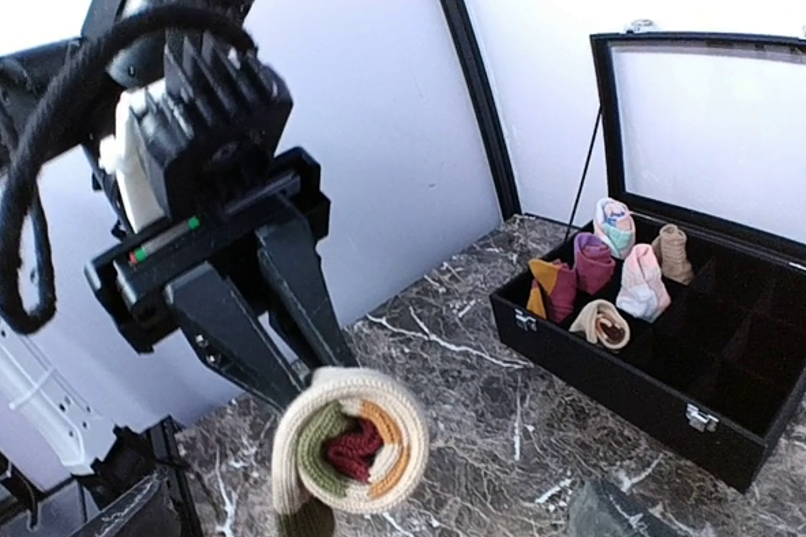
[request] For alignment with the black box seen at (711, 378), what lateral step should the arm take (centimetres)?
[reply] right: 32.0cm
[request] How far ahead of the fingertips is the black box, measured along the gripper's pointing direction (centimetres)?
[reply] 21.9cm
